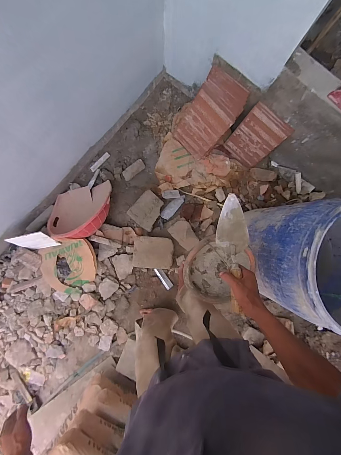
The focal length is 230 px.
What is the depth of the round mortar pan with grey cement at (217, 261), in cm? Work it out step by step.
Endpoints: (249, 248), (209, 303)
Real span ≈ 24.8 cm
Span in pixels = √((249 - 209)² + (303 - 248)²) = 68 px
Distance from the camera = focal length · real span / span in pixels = 230 · 24.8 / 68 = 83.9 cm
